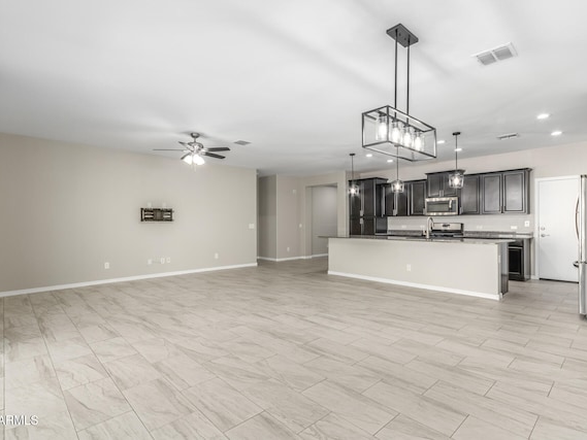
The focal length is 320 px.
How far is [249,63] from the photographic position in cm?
308

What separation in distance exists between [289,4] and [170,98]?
2277 mm

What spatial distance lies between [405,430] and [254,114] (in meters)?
4.06

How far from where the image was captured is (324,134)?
5599mm

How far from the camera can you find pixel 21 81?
346cm

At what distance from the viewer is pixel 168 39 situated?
8.79 feet

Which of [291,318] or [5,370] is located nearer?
[5,370]

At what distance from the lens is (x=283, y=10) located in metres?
2.32

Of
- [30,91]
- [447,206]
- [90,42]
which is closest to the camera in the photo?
[90,42]

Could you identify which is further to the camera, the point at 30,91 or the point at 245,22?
the point at 30,91

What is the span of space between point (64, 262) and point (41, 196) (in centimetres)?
129

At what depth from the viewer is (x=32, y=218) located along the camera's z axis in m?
5.72

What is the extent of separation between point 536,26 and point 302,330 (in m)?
3.54

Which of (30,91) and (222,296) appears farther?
(222,296)

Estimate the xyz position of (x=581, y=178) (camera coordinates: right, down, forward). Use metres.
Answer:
(3.73, -0.53, 4.07)

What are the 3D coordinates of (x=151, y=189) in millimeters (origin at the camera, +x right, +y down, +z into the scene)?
(-3212, -697, 7154)

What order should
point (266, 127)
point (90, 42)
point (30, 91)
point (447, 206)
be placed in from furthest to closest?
point (447, 206) → point (266, 127) → point (30, 91) → point (90, 42)

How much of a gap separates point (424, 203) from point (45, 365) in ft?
26.2

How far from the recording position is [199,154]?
18.2 feet

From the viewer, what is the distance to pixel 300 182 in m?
10.8

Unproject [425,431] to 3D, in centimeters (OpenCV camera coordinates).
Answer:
(79, 127, 189)

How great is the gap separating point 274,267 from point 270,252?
1545 mm

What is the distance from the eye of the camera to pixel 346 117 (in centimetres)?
471
